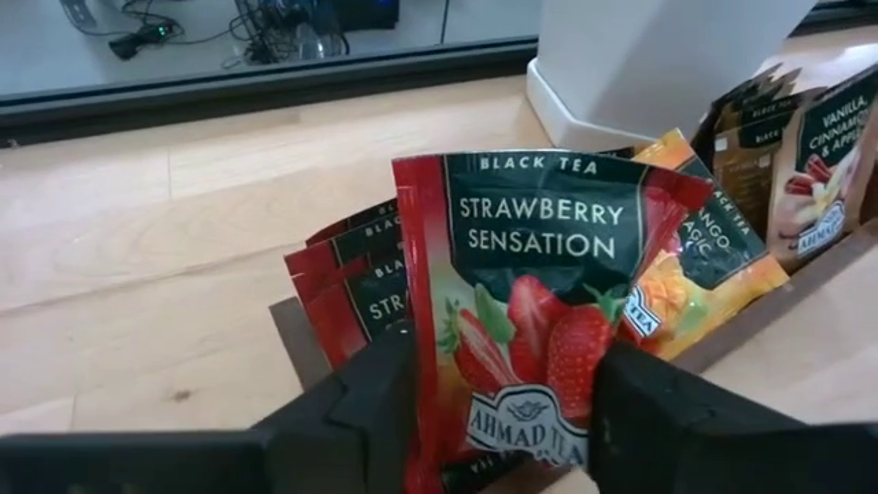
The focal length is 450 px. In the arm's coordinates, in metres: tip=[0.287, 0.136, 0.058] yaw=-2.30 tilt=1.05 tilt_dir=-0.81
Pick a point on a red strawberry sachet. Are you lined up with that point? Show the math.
Red strawberry sachet: pixel (528, 297)
Going straight down, the gripper lands at: (484, 329)
Gap right in the picture ≈ 0.002 m
Gap up in the picture ≈ -0.009 m, after correcting for the viewing angle (in raw pixels, the point is above the landing spot)
Picture right, in the arm's axes = (cos(yaw), sin(yaw)) = (cos(-2.30), sin(-2.30)) = (-0.666, -0.746)
Picture up, in the arm's axes = (-sin(yaw), cos(yaw)) = (0.746, -0.666)
Move = gap right × picture right + gap up × picture up = 0.002 × (-0.666, -0.746) + (-0.009) × (0.746, -0.666) = (-0.008, 0.005) m
New position = tip + move = (0.287, 0.136) + (-0.008, 0.005) = (0.279, 0.141) m
Length of the move = √((-0.008)² + 0.005²) = 0.009 m
Lined up (within 0.02 m)? 0.009 < 0.02, so yes
